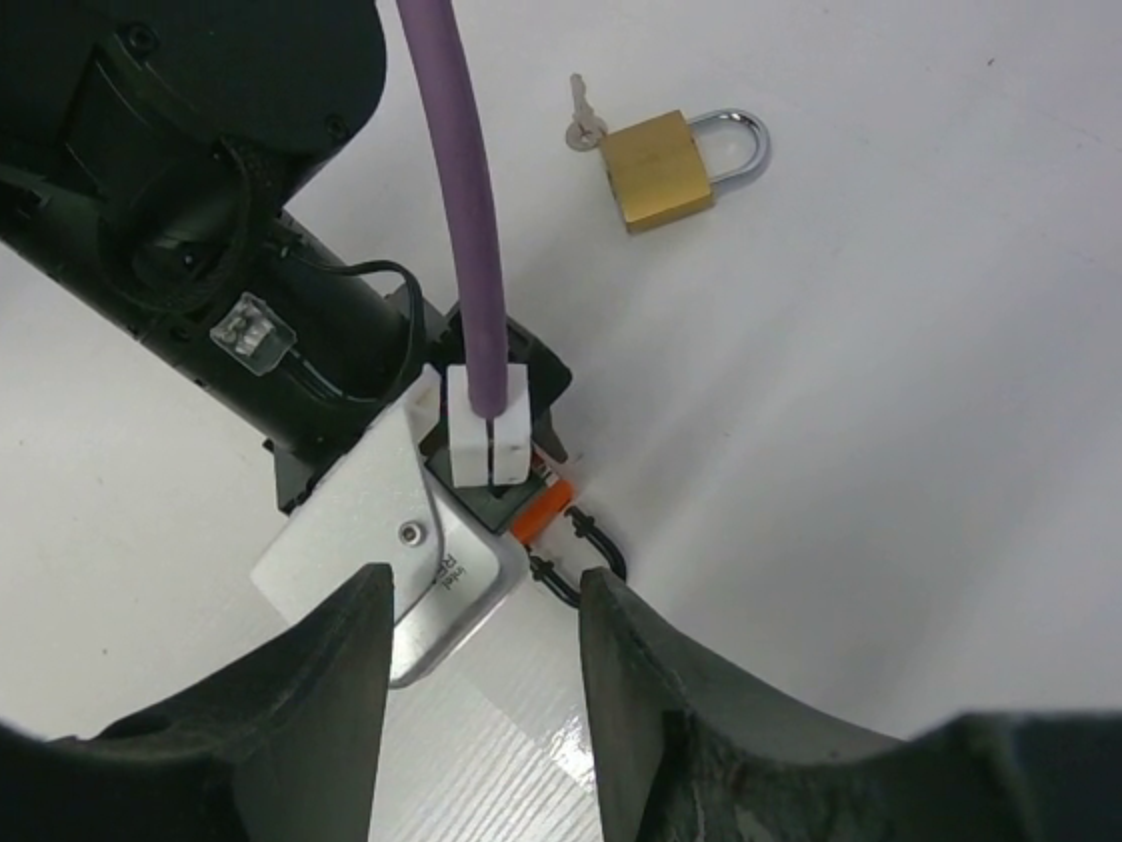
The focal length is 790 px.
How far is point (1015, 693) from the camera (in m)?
0.284
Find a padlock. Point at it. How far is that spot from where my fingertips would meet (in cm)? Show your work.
Where the fingertips would meet: at (485, 587), depth ≈ 14.9 cm
Padlock: at (657, 171), depth ≈ 34.5 cm
Ahead = object depth - fingertip depth = 34.5 - 14.9 = 19.6 cm
Right of the fingertips ≈ 7.5 cm
Down from the fingertips ≈ -16.0 cm
Distance = √(ahead² + right² + down²) = √(19.6² + 7.5² + (-16.0)²) = 26.4 cm
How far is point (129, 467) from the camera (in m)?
0.396
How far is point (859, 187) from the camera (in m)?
0.339
